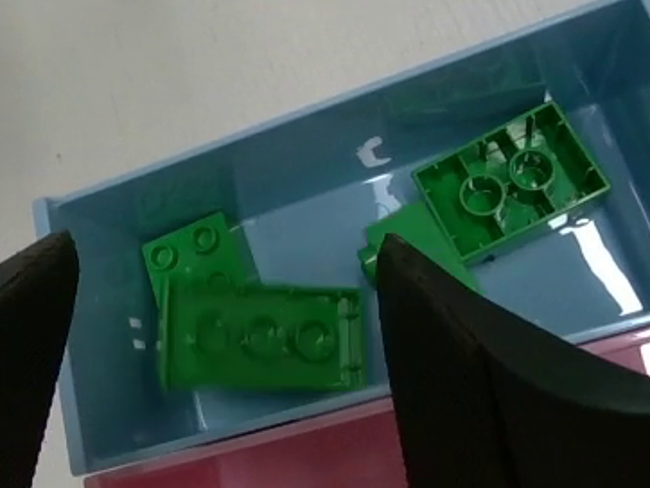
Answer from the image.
<question>Splitting the photo down the middle, which half would be safe to throw away if the green lego located at column 530, row 171 is needed, right or left?</question>
<answer>left</answer>
<question>Sharing only one half of the picture, left or right, which half would mostly show the green lego located at column 530, row 171?</question>
<answer>right</answer>
